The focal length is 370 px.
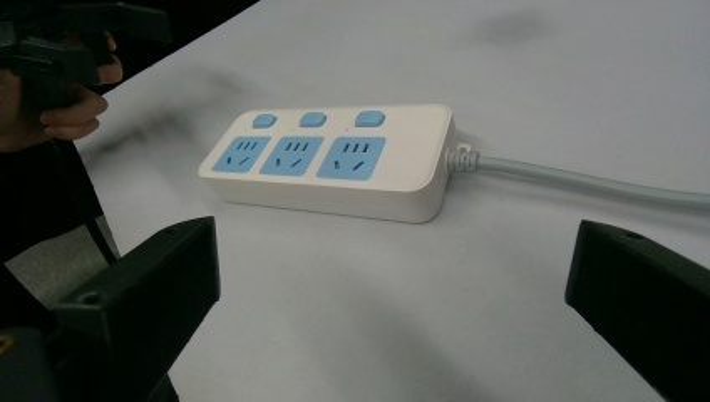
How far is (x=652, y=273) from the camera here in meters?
0.068

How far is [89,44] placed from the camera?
0.304 m

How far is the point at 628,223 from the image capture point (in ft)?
0.543

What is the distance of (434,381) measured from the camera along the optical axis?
0.494 ft

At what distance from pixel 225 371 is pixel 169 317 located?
0.133m

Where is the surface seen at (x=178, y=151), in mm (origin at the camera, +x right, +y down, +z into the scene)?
(-164, -46, 338)

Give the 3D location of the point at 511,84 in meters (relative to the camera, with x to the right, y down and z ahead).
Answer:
(0.109, -0.081, 0.253)

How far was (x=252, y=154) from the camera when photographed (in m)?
0.242

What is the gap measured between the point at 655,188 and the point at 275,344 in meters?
0.196

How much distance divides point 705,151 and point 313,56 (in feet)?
1.045

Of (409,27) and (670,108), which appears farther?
(409,27)

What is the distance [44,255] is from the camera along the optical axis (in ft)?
4.797

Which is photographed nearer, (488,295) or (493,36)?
(488,295)

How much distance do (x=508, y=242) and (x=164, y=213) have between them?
246 millimetres

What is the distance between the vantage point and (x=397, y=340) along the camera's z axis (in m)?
0.166

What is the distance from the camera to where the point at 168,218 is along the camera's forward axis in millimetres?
277

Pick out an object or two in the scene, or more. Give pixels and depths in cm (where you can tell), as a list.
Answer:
- cord [588,178]
- strip [335,159]: 21.2 cm

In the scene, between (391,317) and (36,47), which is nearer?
(391,317)
